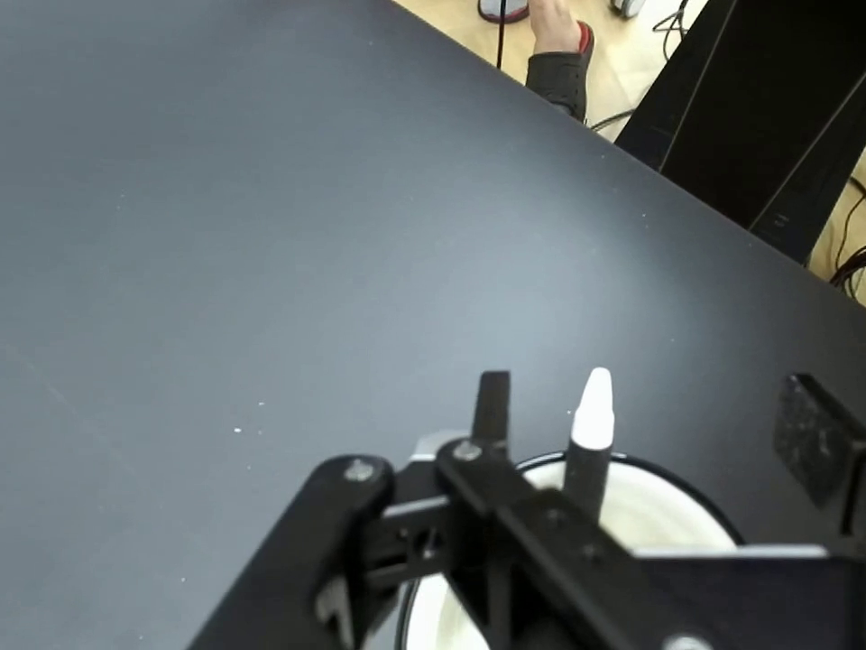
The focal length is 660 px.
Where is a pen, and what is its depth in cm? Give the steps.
Position in the image: (592, 442)
Edges: (569, 439), (612, 446)
Span in the image = √((612 - 569)² + (446 - 439)²) = 44 px
Physical span ≈ 1.1 cm
Distance from the camera = focal length · physical span / span in the image = 660 · 1.1 / 44 = 16.5 cm
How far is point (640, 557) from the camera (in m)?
0.092
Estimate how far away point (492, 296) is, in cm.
29.1
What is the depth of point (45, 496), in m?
0.244
